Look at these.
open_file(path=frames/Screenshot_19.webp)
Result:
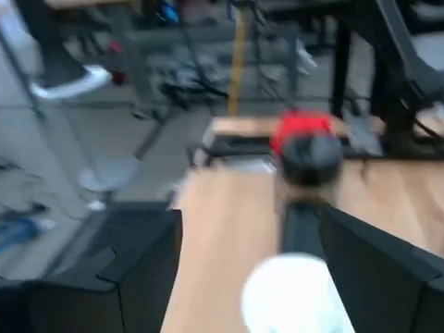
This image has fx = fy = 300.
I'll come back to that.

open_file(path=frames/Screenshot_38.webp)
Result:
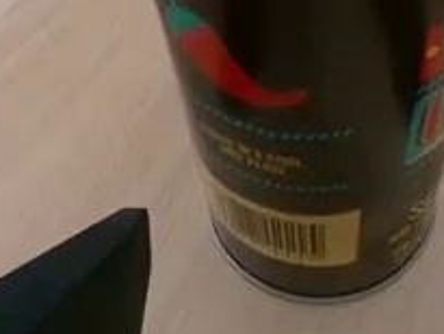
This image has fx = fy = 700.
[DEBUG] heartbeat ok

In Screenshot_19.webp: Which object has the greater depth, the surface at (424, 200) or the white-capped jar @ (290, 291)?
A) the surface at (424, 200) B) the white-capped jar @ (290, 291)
A
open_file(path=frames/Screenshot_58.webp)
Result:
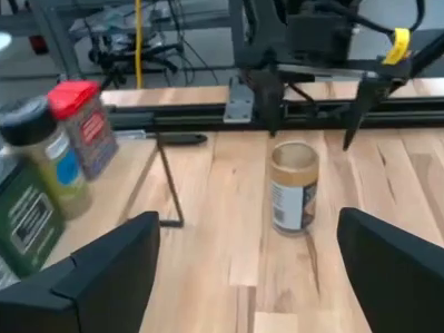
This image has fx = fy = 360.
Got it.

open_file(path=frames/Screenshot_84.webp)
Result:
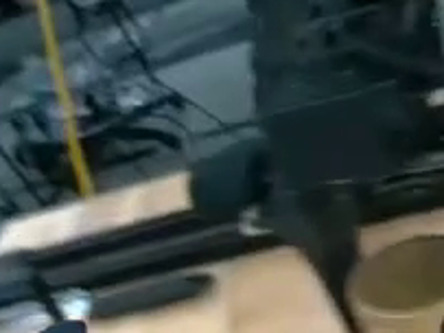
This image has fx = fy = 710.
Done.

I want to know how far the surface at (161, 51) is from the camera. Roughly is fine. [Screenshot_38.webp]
0.2 metres
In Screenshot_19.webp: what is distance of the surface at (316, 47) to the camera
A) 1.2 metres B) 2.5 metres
B
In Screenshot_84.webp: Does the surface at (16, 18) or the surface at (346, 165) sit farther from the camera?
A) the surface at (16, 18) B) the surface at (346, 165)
A
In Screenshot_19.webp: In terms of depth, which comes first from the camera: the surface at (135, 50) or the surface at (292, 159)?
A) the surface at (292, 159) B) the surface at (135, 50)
A
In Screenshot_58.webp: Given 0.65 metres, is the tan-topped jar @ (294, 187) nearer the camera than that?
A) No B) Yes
B
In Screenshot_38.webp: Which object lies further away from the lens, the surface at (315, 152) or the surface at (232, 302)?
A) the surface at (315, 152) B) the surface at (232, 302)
B
